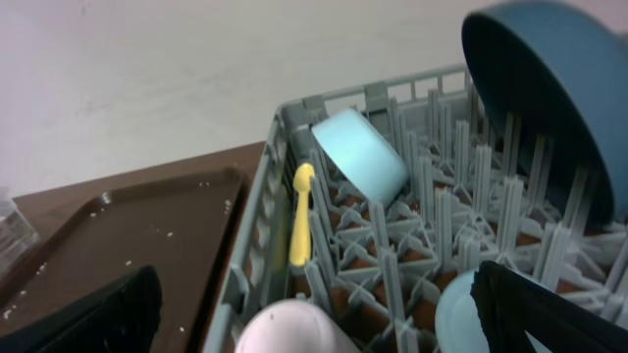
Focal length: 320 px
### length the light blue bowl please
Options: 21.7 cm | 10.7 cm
10.7 cm

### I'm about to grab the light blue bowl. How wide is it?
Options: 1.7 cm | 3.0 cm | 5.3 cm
5.3 cm

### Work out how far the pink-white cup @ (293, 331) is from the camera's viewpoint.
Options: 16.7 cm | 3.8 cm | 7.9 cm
16.7 cm

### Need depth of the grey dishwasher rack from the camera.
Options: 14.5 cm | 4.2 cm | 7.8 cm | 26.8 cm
26.8 cm

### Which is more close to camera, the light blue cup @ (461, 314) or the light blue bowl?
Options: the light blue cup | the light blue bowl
the light blue cup

